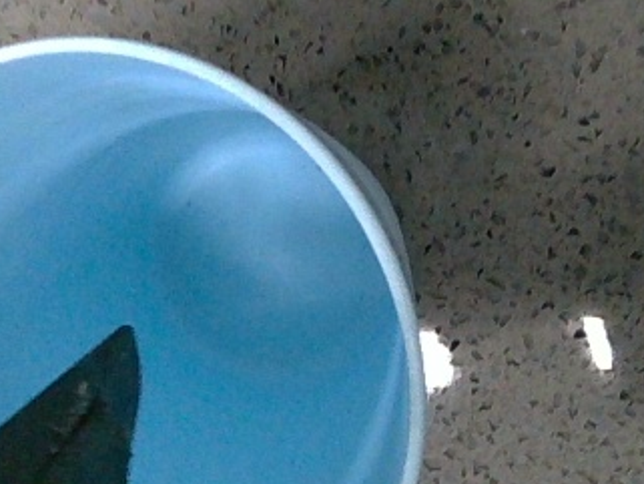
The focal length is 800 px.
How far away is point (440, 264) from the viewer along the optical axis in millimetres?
161

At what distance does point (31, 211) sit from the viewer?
0.127 meters

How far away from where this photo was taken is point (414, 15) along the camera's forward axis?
15.5cm

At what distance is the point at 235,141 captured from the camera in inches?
6.43

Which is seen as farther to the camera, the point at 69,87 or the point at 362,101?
the point at 362,101

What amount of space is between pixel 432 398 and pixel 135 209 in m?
0.071

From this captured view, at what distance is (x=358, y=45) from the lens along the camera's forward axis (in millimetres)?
158

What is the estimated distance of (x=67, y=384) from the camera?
0.089m

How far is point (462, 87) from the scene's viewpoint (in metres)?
0.155

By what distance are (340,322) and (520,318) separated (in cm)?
3.6

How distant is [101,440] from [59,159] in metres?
0.053

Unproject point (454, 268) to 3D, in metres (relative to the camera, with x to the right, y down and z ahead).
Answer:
(0.027, 0.005, 0.161)

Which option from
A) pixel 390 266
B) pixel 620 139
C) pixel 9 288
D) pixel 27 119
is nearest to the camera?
pixel 390 266

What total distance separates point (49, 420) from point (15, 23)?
116mm

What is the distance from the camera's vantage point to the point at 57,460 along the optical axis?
3.14 inches

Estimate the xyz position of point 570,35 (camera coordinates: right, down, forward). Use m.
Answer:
(0.048, -0.040, 0.150)

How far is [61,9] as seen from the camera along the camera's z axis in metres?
0.168

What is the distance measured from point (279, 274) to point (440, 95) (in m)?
0.049

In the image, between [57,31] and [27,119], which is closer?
[27,119]

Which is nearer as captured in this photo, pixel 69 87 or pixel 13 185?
pixel 69 87

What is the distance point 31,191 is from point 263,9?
0.062 meters

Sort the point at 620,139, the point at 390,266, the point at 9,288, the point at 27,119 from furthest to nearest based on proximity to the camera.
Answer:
the point at 620,139
the point at 9,288
the point at 27,119
the point at 390,266

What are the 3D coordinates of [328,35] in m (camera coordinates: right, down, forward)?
(0.001, -0.042, 0.158)
